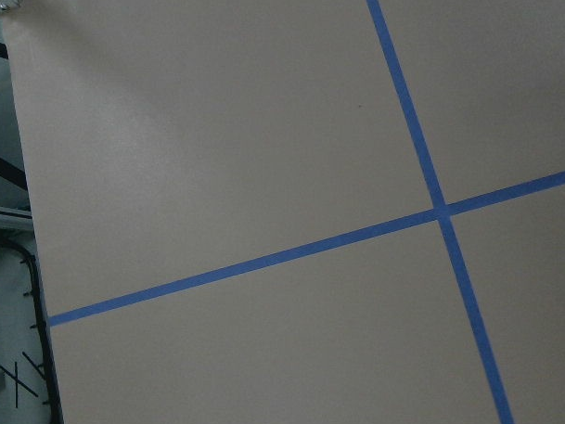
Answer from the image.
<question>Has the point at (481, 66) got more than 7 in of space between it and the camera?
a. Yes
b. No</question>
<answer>a. Yes</answer>
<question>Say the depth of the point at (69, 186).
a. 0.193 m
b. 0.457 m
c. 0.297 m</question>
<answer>b. 0.457 m</answer>
